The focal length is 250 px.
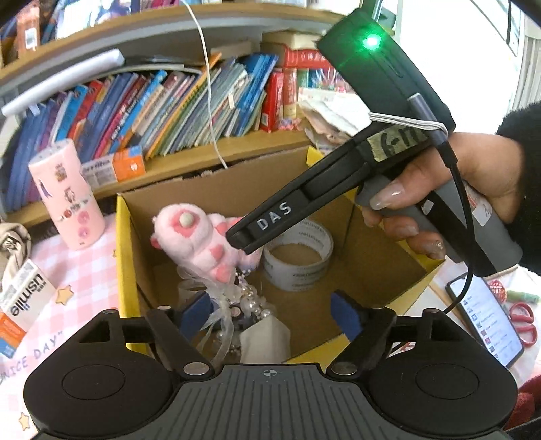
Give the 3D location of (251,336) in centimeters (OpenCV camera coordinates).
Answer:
(-1.8, 8.9, 20.8)

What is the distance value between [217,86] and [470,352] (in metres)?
0.525

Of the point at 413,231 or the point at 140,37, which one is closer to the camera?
the point at 413,231

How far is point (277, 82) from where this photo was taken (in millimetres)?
472

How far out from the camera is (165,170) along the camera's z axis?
0.425 m

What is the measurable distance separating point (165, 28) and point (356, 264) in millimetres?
524

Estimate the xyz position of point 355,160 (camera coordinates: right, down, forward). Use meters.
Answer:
(0.041, -0.036, 0.115)

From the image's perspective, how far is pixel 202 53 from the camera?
0.444m

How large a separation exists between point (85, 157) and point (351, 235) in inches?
19.37

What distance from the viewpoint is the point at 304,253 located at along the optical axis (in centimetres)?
33.3

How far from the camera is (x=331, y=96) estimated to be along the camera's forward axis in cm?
50.4

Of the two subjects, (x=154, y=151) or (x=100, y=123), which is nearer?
(x=100, y=123)

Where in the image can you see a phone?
(487, 318)

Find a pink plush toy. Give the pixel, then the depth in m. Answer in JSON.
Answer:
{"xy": [200, 240], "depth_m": 0.228}

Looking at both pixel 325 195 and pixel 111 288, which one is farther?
pixel 111 288

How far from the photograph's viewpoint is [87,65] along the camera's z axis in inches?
8.85

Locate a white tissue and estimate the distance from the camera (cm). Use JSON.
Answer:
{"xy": [265, 342], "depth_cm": 20.0}

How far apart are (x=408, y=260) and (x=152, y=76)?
18.97 inches

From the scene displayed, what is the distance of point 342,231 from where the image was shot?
295 millimetres

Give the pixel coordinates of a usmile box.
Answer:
(20, 301)

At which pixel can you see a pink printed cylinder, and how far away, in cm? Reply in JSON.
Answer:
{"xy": [68, 193], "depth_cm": 27.1}

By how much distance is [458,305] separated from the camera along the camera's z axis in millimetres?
267
